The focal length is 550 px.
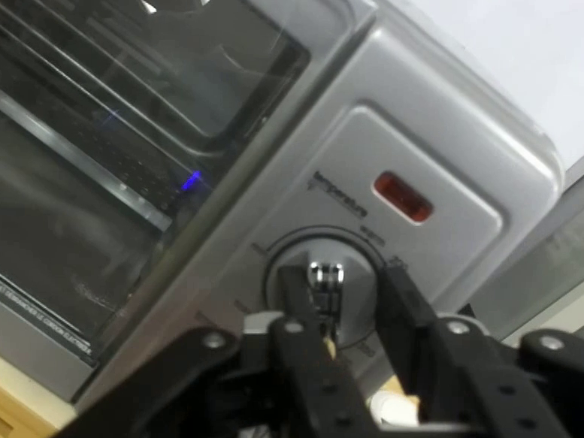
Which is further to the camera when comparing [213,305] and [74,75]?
[74,75]

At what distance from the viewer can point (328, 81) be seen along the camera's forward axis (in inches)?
6.58

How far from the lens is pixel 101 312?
213 millimetres

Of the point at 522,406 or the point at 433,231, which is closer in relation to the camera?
the point at 522,406

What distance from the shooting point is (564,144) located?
66.9cm

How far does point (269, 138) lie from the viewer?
0.563 feet

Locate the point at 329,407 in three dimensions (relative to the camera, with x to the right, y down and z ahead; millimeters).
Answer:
(6, 31, 92)

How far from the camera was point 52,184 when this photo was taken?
0.276 metres

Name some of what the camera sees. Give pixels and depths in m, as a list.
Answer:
- round grey knob [360, 282]: 0.174 m

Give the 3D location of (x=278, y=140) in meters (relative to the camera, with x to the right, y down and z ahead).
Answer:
(-0.004, -0.024, 0.171)

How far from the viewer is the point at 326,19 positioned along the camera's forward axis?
165mm

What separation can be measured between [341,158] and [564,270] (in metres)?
2.987

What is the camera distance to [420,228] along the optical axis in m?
0.173

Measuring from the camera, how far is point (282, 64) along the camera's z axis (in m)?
0.178

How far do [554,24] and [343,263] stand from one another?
1.801 feet

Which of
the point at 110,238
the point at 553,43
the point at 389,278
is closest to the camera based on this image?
the point at 389,278

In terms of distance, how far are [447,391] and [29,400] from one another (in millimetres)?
154

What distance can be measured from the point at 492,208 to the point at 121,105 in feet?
0.752
